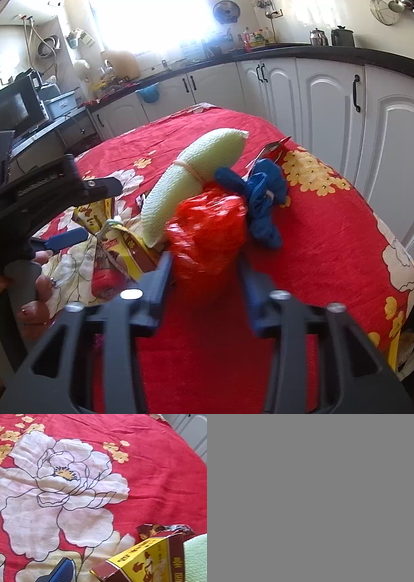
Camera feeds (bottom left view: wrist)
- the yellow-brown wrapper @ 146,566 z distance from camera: 8.4 cm
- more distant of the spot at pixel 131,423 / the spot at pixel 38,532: the spot at pixel 131,423
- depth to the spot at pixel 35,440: 19.2 cm
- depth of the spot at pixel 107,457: 22.7 cm
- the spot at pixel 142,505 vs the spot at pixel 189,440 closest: the spot at pixel 142,505
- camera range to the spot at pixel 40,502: 15.0 cm
